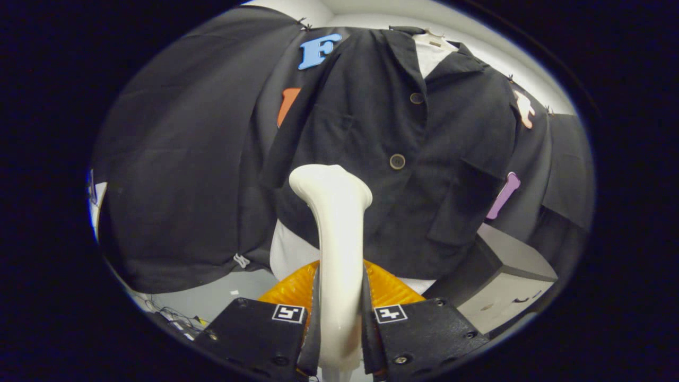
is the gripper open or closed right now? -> closed around something
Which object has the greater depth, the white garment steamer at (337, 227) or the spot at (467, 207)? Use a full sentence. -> When the white garment steamer at (337, 227) and the spot at (467, 207) are compared by camera distance, the farther is the spot at (467, 207).
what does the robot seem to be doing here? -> steaming a hanging jacket
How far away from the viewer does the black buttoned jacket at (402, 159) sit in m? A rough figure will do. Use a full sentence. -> The camera is separated from the black buttoned jacket at (402, 159) by 0.23 metres.
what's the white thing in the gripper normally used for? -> getting wrinkles out of clothes
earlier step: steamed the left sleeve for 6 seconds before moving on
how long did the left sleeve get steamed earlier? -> 6 seconds
